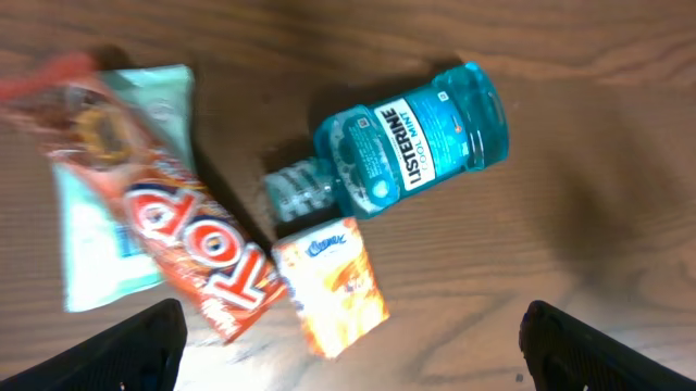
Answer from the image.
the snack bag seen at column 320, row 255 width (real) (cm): 5.2
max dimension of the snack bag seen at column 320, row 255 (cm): 7.7
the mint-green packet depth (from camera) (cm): 18.3
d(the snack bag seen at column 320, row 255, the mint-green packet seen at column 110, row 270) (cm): 11.1
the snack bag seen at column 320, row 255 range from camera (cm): 21.2
